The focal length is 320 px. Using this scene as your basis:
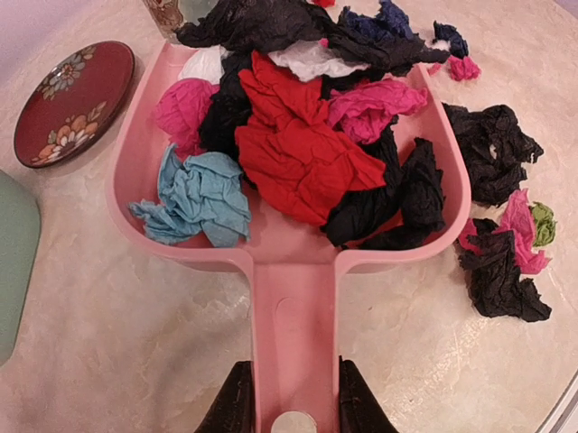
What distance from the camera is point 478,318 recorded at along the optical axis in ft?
0.57

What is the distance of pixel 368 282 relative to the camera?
0.620 feet

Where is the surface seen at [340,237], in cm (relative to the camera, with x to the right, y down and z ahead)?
(1.8, 0.7, 11.0)

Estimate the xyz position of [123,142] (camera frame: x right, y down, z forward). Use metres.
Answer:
(-0.065, -0.029, 0.111)

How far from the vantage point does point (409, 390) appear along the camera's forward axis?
0.16 metres

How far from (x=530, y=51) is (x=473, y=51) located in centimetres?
8.8

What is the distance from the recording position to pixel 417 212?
0.329ft

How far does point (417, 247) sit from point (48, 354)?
10.60 inches

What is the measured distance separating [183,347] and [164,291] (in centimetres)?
3.9

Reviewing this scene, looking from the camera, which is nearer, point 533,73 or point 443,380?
point 443,380

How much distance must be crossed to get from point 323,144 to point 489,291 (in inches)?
5.10

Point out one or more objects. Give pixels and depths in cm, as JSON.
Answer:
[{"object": "pink dustpan", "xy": [294, 302], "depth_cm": 8.4}]

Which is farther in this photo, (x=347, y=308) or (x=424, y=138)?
(x=347, y=308)

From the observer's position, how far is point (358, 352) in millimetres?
175

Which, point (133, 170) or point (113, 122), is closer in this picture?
point (133, 170)

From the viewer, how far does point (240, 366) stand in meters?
0.08

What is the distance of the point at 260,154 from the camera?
0.341 ft

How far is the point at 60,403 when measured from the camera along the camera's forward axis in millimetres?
173
